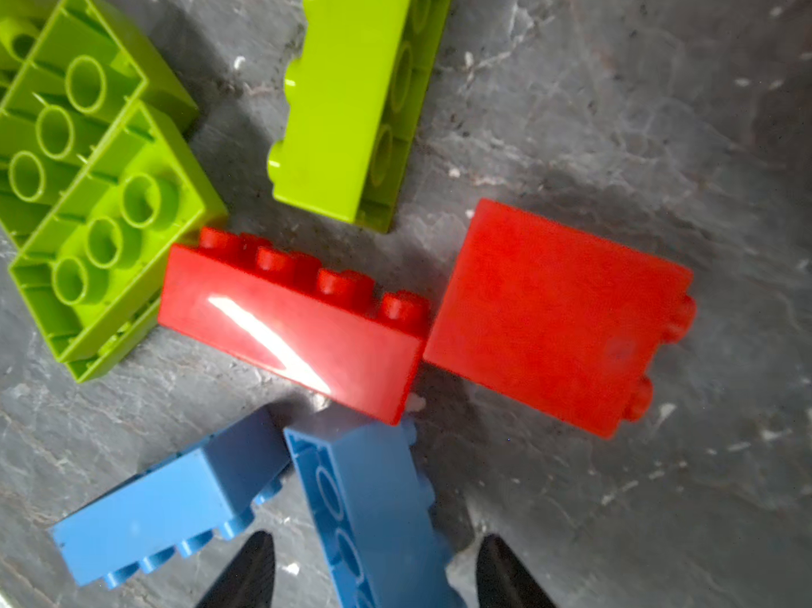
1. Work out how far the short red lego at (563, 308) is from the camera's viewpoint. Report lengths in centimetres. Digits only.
7.0
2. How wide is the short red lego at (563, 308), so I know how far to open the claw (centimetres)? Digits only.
3.7
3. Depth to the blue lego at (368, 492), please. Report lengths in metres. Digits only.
0.085
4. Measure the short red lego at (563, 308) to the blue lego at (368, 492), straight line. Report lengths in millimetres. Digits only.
54
